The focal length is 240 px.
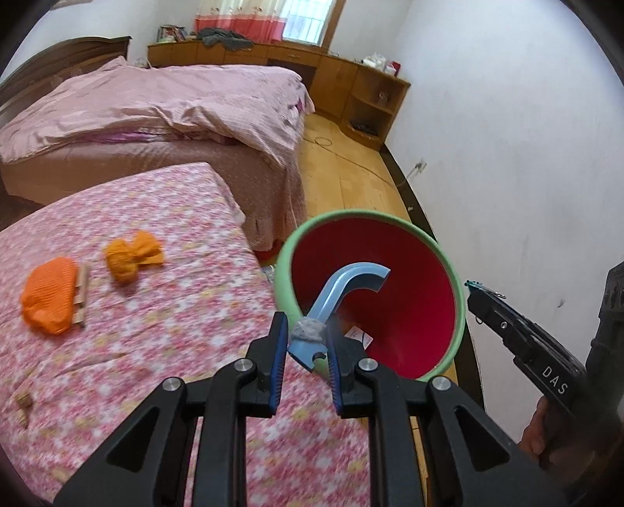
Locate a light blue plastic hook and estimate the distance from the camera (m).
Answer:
[343, 289], 0.126 m

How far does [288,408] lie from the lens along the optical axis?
0.17 m

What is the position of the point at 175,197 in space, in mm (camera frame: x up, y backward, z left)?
(83, -287, 184)

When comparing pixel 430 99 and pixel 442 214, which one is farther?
pixel 430 99

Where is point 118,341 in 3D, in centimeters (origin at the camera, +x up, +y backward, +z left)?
(-7.5, -15.6, 17.1)

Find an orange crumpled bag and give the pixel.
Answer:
(49,300)

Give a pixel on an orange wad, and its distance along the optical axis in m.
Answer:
(131, 259), 0.194 m

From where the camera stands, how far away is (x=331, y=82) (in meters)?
2.19

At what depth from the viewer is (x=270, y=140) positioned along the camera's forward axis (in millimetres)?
611

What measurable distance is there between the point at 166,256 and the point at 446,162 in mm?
1494

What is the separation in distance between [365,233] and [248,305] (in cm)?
20.4

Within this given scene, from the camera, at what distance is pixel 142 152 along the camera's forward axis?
0.57 metres

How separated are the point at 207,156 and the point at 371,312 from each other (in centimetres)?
60.1

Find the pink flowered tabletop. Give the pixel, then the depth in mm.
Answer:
(156,335), 173 mm

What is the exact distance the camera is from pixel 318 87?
229.2 centimetres

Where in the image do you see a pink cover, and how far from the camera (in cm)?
(176, 105), 58.4 cm

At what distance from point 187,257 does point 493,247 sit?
1.10 m

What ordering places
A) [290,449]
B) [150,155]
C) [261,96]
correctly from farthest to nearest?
[261,96], [150,155], [290,449]

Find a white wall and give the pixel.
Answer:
(527, 156)

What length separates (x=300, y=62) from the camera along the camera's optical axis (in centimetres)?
209.2

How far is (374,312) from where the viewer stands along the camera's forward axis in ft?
1.42

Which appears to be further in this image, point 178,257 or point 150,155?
point 150,155

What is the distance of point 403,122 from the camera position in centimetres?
175.5
